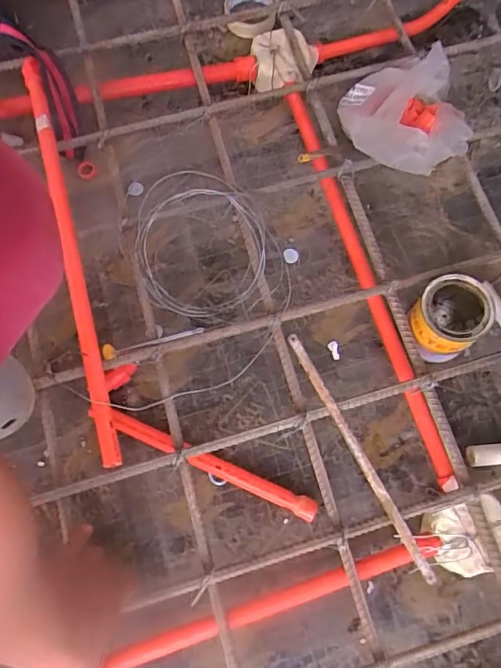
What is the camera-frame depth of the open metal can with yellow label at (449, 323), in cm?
62.9
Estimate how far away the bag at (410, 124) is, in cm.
68.6
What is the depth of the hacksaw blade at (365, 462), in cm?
56.9
